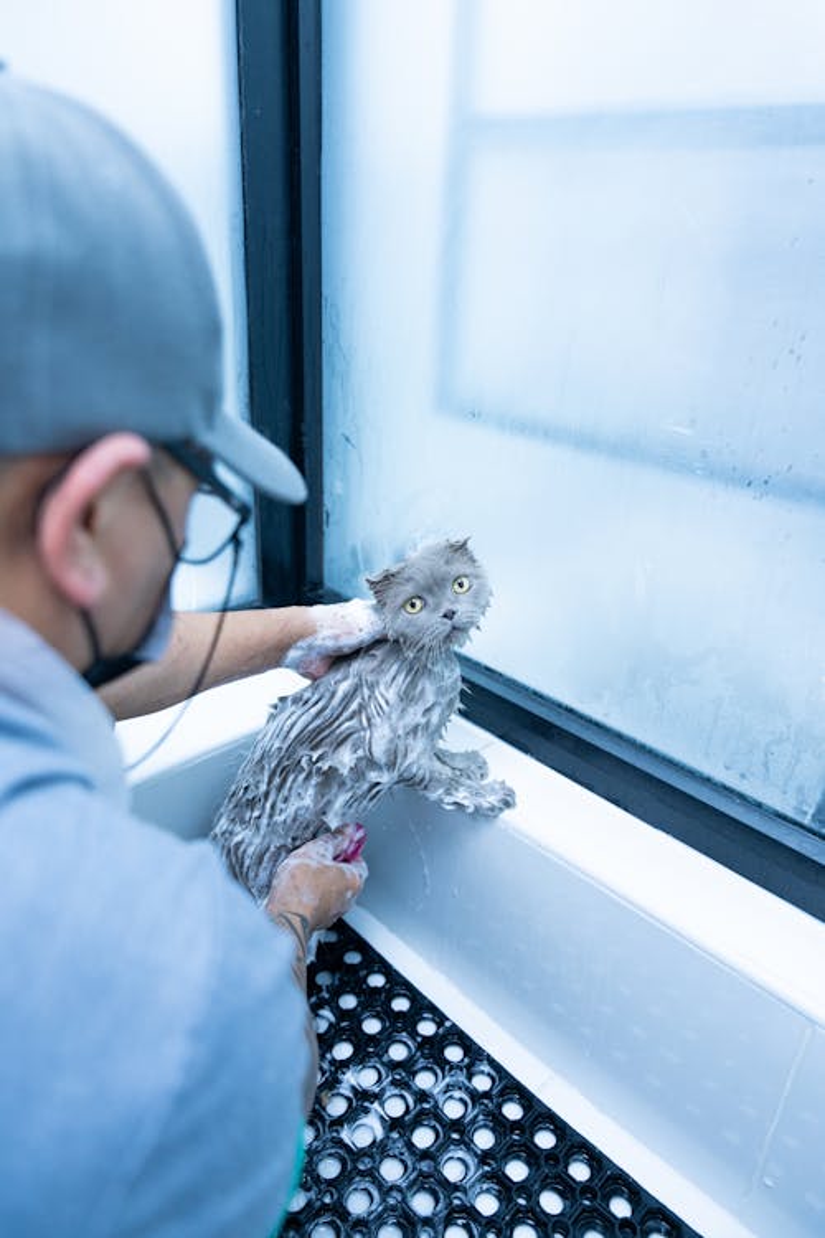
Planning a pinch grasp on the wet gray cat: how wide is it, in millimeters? 162mm
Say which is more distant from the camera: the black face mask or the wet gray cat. the wet gray cat
